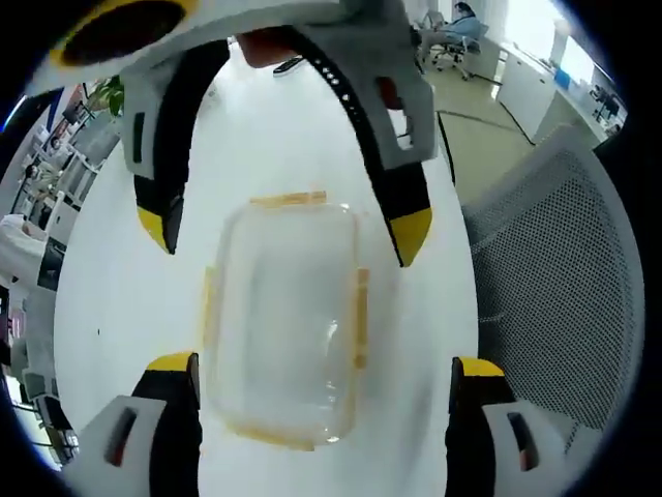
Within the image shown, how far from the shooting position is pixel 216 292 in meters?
0.221

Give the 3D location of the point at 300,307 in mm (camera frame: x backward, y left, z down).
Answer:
(-205, 27, 49)

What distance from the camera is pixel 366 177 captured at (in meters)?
0.251

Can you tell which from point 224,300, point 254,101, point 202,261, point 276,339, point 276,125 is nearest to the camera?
point 276,339

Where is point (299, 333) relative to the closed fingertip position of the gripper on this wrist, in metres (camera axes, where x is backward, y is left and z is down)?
(-0.072, 0.025, 0.023)

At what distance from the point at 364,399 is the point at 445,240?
178 millimetres

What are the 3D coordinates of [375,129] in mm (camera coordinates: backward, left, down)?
(-67, -17, -45)

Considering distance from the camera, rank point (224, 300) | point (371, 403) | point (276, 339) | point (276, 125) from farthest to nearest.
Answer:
point (276, 125) → point (224, 300) → point (276, 339) → point (371, 403)

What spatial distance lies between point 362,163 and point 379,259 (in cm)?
13.1

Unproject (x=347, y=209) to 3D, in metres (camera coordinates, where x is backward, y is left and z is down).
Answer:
(-0.237, -0.021, -0.051)

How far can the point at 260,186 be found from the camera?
0.267m

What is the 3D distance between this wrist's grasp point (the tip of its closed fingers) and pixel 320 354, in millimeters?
74

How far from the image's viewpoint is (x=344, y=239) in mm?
225

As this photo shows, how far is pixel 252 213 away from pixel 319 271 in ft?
0.369

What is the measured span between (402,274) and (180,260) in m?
0.273

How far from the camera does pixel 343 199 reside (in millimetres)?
243

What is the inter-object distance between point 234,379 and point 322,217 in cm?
19.8

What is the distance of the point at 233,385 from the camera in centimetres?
18.2

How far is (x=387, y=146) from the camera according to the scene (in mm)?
72

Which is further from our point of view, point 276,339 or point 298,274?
point 298,274

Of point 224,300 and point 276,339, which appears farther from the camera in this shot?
point 224,300

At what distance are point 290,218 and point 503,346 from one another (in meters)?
0.280

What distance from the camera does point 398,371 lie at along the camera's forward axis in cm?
17.2

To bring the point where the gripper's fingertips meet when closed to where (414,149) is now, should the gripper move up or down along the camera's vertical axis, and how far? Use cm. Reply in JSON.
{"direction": "up", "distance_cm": 9.2}

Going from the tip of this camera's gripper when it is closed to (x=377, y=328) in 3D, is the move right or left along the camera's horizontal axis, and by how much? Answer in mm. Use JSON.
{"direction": "right", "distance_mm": 47}

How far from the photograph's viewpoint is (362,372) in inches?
6.93

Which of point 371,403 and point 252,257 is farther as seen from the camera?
point 252,257
